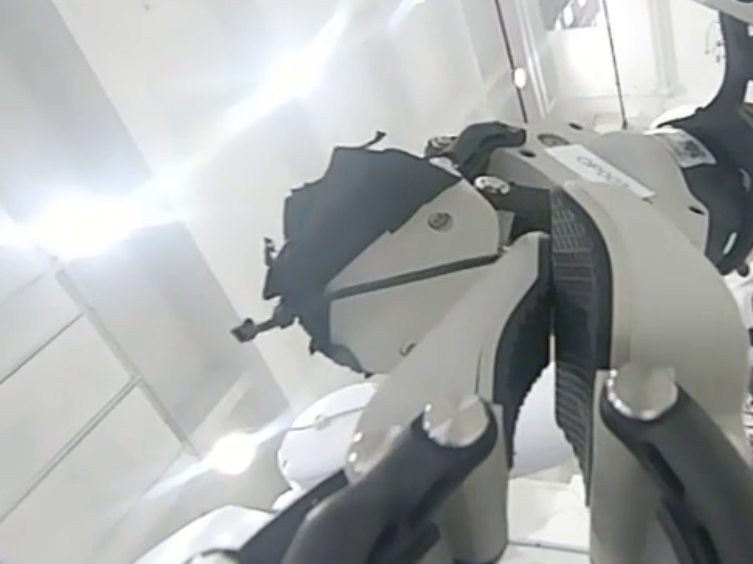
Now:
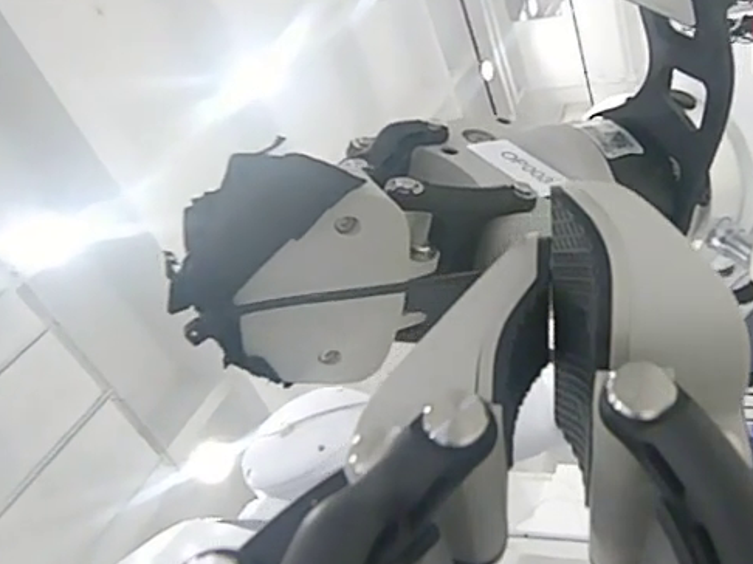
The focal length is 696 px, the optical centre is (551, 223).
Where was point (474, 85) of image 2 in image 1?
[506, 92]
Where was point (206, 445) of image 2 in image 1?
[229, 436]
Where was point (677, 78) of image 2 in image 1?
[752, 90]
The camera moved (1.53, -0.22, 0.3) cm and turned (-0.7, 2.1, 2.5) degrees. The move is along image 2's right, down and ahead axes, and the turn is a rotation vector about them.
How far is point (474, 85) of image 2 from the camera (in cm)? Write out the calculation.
Match in image 1: (506, 92)
Lens distortion: small
Without the rotation = (506, 92) rotated by (0.7, -2.1, -2.5) degrees = (474, 85)
Parallax in x = 474 - 474 = 0 px, too small to triangulate
Depth by eye ≈ 755.5 cm
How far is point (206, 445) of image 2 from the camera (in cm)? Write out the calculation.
Match in image 1: (229, 436)
Lens distortion: small
Without the rotation = (229, 436) rotated by (0.7, -2.1, -2.5) degrees = (208, 445)
Parallax in x = 208 - 206 = 2 px, too small to triangulate
Depth by eye ≈ 489.9 cm
